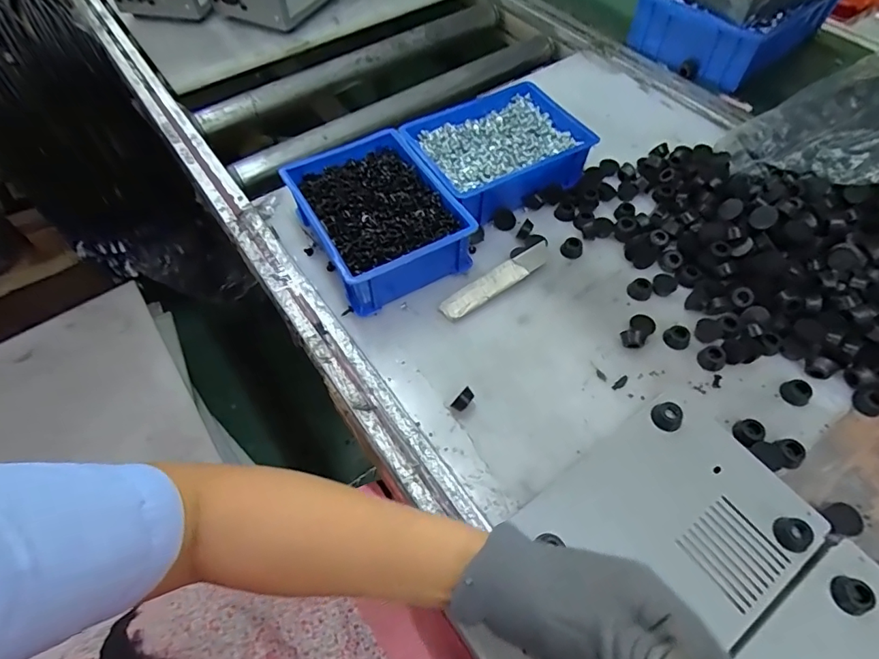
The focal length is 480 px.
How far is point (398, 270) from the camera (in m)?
0.505
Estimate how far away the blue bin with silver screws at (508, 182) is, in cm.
59.6
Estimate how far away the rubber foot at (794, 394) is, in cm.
43.9
